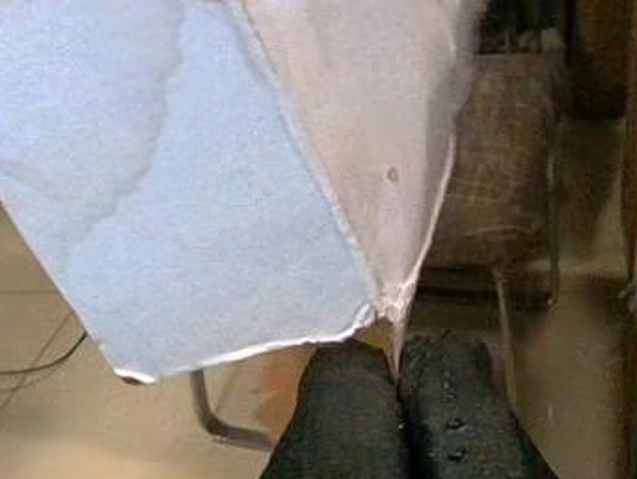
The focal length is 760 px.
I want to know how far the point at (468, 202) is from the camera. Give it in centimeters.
Roughly 75.5 centimeters from the viewpoint.
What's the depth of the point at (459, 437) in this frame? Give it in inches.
The camera is 3.0 inches from the point at (459, 437).
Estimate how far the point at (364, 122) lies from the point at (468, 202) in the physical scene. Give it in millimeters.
roughly 680 millimeters
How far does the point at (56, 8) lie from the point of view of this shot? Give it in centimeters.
I'd estimate 7.3 centimeters.
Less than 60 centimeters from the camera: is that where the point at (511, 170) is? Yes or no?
No
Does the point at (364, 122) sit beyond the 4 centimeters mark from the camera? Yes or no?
Yes
